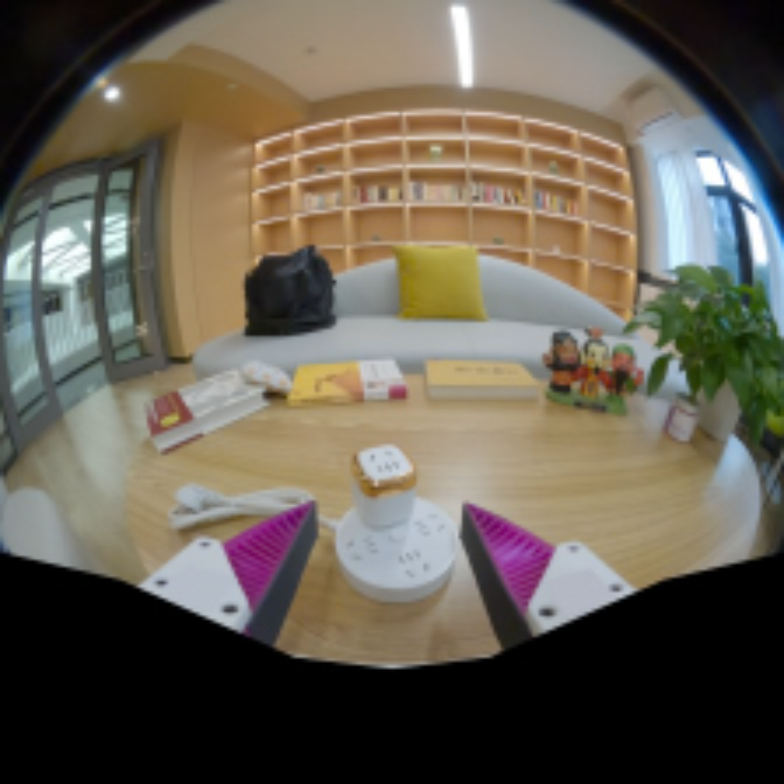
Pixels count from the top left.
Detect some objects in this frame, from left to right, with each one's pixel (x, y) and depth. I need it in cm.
1. red and white book: [176, 418], 38.0 cm
2. white cube socket adapter: [201, 579], 6.9 cm
3. black backpack: [285, 295], 103.0 cm
4. white cube socket adapter: [386, 463], 22.0 cm
5. round white power strip: [407, 561], 20.3 cm
6. yellow pillow: [432, 281], 129.9 cm
7. tan book: [446, 379], 52.7 cm
8. light gray sofa: [526, 306], 135.1 cm
9. wooden bookshelf: [551, 197], 216.6 cm
10. colorful cartoon figurine: [565, 355], 46.8 cm
11. white cube socket adapter: [575, 582], 7.0 cm
12. colorful cartoon figurine: [593, 369], 45.7 cm
13. colorful cartoon figurine: [628, 376], 42.3 cm

